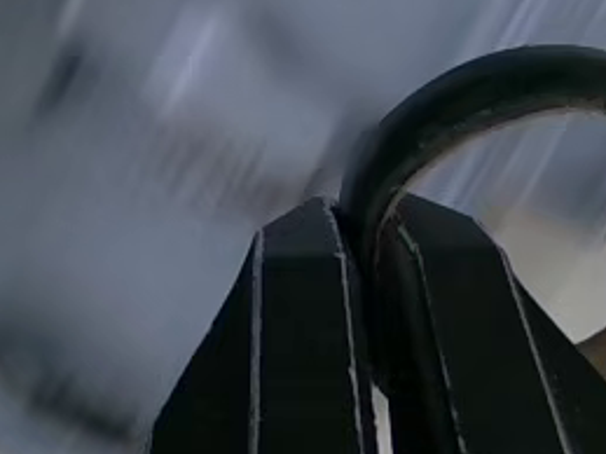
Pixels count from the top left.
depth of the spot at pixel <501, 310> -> Around 7.3 centimeters.
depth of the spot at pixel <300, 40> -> Around 14.9 centimeters.
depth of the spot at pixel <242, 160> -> Around 15.4 centimeters.
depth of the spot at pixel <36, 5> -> Around 14.4 centimeters.
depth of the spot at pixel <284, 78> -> Around 15.1 centimeters.
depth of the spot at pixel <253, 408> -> Around 6.5 centimeters.
